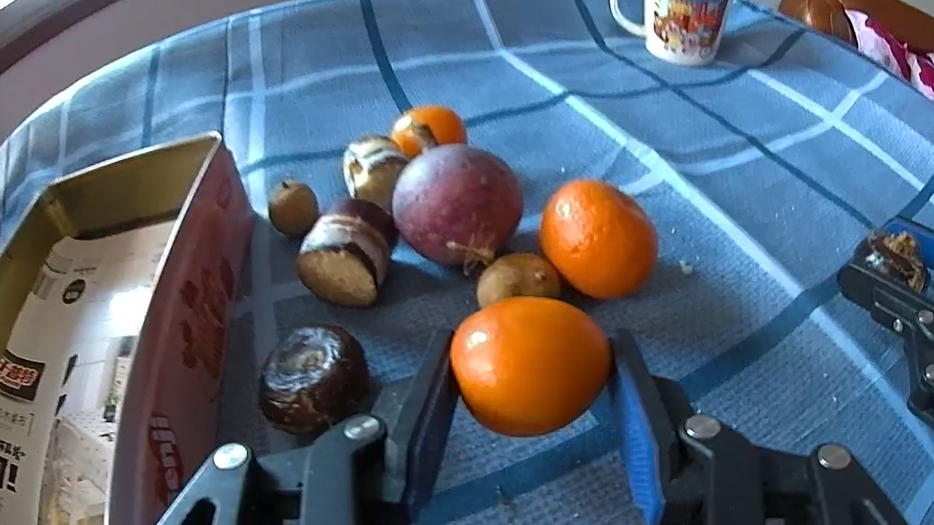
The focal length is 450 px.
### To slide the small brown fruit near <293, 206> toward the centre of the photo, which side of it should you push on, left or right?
left

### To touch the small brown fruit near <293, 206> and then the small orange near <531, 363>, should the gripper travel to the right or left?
right

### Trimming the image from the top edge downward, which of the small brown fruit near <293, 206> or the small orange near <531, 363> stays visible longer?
the small orange

